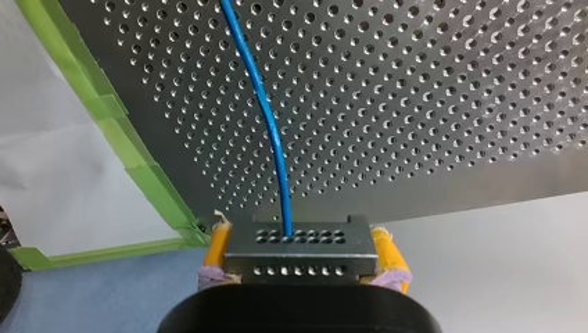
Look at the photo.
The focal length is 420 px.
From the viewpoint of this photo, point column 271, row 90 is 39.4 cm away.
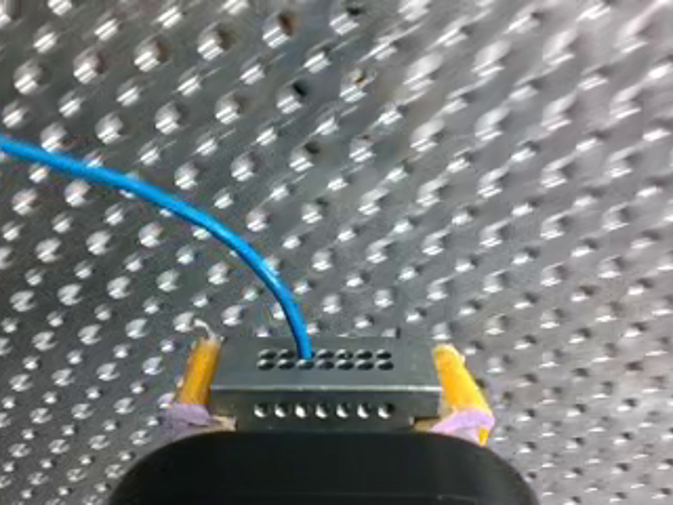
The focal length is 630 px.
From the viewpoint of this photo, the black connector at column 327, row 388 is 12.0 cm away.
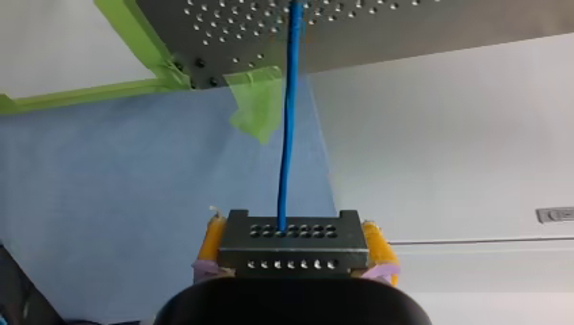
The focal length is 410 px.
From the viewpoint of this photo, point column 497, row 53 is 47.7 cm away.
